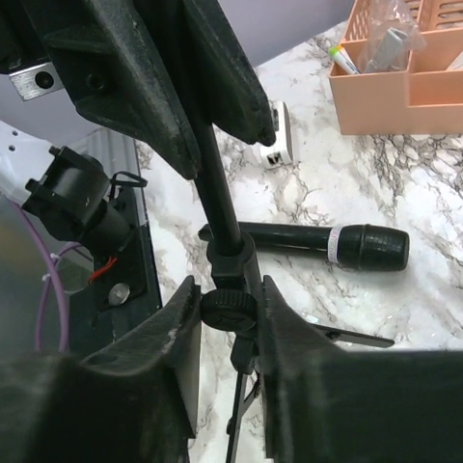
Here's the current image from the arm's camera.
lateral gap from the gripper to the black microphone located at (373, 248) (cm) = 12 right
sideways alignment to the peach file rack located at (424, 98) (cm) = 20 right
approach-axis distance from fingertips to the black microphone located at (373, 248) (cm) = 13
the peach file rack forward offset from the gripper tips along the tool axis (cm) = 31
